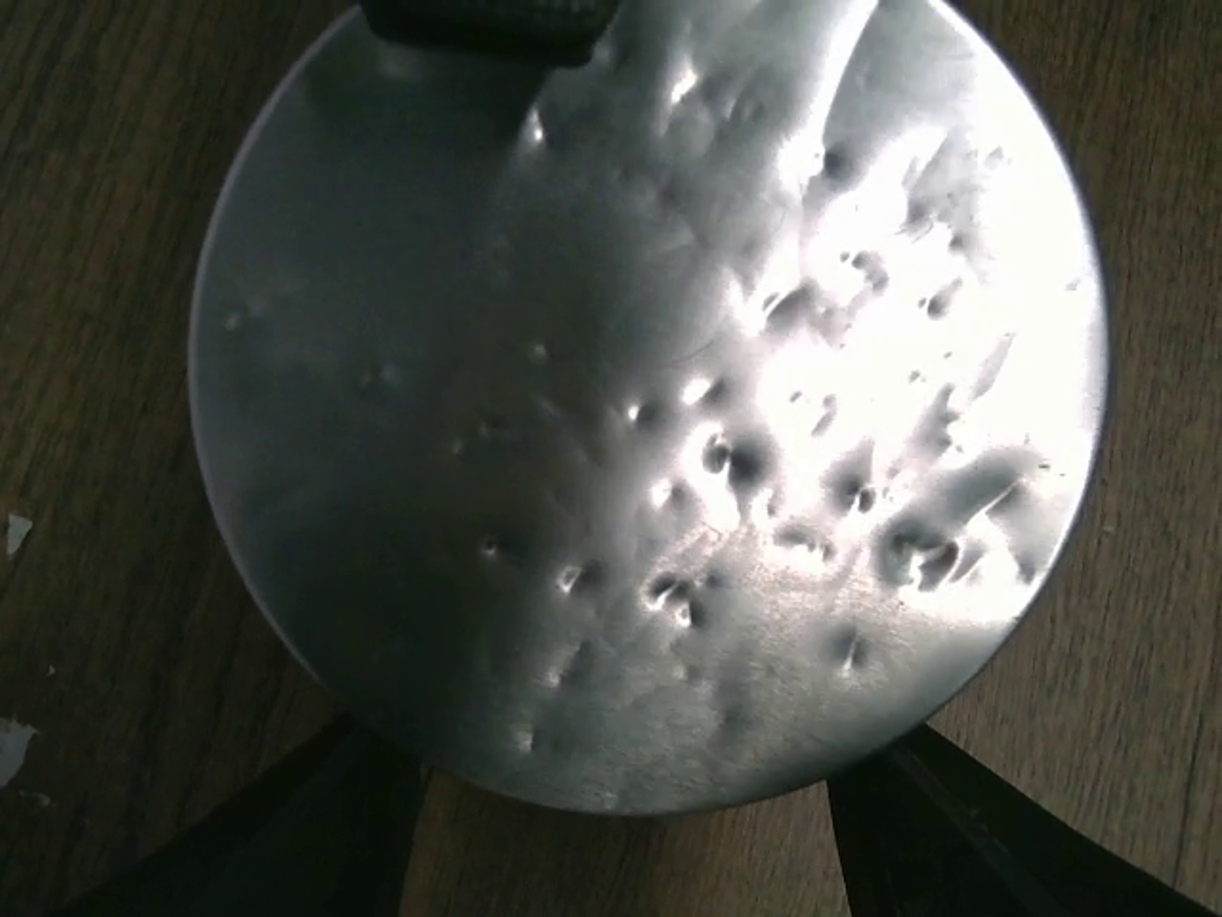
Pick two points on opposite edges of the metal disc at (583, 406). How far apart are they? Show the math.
True size ≈ 8.5 cm
Edges: (193, 406), (1102, 406)
Apparent size = 1102 - 193 = 909 px
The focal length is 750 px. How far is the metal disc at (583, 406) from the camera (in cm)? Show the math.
Depth = focal length * true size / apparent size = 750 * 8.5 / 909 = 7.0 cm
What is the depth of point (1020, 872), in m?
0.056
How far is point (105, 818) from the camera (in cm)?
13.9
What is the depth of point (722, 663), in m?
0.071
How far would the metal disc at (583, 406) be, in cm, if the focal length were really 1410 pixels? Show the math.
Depth = focal length * true size / apparent size = 1410 * 8.5 / 909 = 13.2 cm
